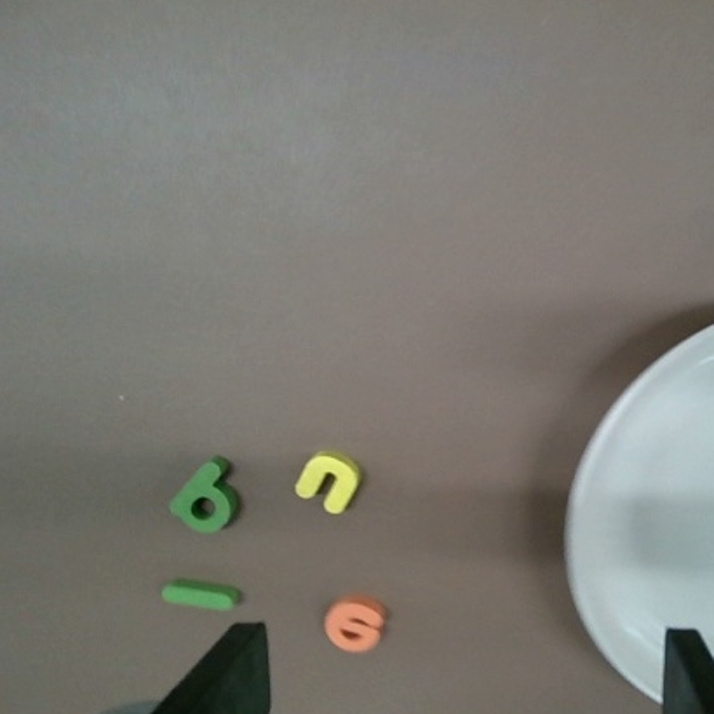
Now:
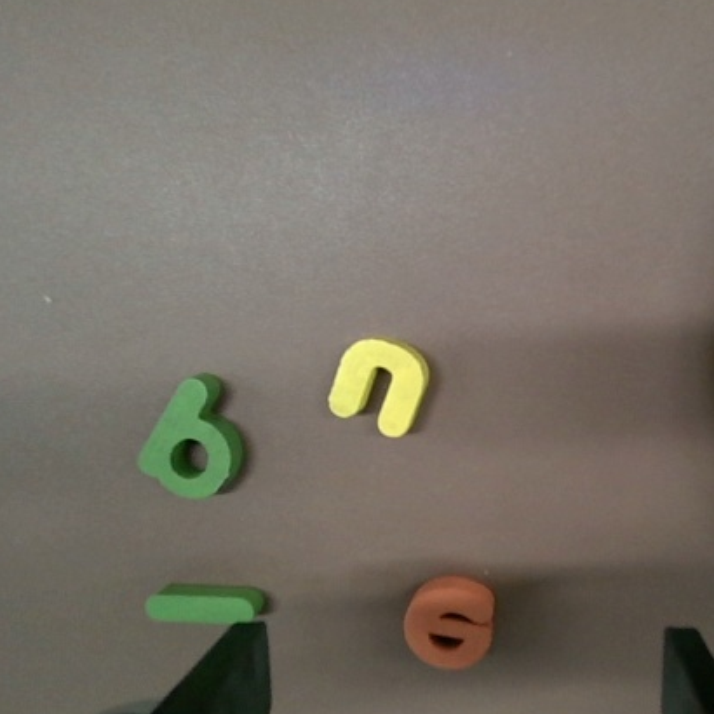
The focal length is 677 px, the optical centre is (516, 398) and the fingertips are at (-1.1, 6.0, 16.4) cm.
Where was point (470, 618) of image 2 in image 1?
[368, 623]
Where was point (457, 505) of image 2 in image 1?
[367, 555]
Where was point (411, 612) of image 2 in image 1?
[331, 614]
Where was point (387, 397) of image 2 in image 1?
[332, 490]
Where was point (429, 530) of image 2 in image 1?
[348, 567]
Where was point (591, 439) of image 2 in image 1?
[453, 532]
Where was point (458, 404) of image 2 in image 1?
[376, 498]
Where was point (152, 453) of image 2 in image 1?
[179, 502]
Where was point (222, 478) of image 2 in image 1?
[222, 522]
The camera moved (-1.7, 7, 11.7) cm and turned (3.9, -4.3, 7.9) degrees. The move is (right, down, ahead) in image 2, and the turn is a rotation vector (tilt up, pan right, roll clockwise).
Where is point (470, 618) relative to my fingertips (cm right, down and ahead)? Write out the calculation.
Same point in image 1: (368, 623)
Lens distortion: small
With the camera's turn undone = (368, 623) rotated by (-3.9, 4.3, -7.9) degrees = (453, 687)
Disparity in y = 687 - 618 = 69 px
Pixels from centre = 687 - 398 = 289 px
Depth = (focal length · move down - pixels from centre · move ahead) / disparity = (677 · 7 - 289 · 11.7) / 69 = (4739 - 3381.3) / 69 = 1357.7 / 69 = 19.7 cm
Right of the camera = (x - centre x) · depth / focal length = (470 - 516) · 19.7 / 677 = -1.3 cm
Down from the camera = (y - centre y) · depth / focal length = (618 - 398) · 19.7 / 677 = 6.4 cm
From the fingertips = (right, down, depth) - fingertips = (-1.3, 6.4, 19.7) - (-1.1, 6.0, 16.4) = (-0.2, 0.4, 3.3) cm
Between the fingers? no
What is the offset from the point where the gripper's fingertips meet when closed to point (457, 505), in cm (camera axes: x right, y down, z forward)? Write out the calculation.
Same point in image 1: (367, 555)
Lens distortion: small
With the camera's turn undone = (367, 555) rotated by (-3.9, 4.3, -7.9) degrees = (443, 618)
Disparity in y = 618 - 505 = 113 px
Pixels from centre = 618 - 398 = 220 px
Depth = (focal length · move down - pixels from centre · move ahead) / disparity = (677 · 7 - 220 · 11.7) / 113 = (4739 - 2574) / 113 = 2165 / 113 = 19.2 cm
Right of the camera = (x - centre x) · depth / focal length = (457 - 516) · 19.2 / 677 = -1.7 cm
Down from the camera = (y - centre y) · depth / focal length = (505 - 398) · 19.2 / 677 = 3.0 cm
From the fingertips = (right, down, depth) - fingertips = (-1.7, 3.0, 19.2) - (-1.1, 6.0, 16.4) = (-0.6, -3.0, 2.8) cm
Between the fingers? no
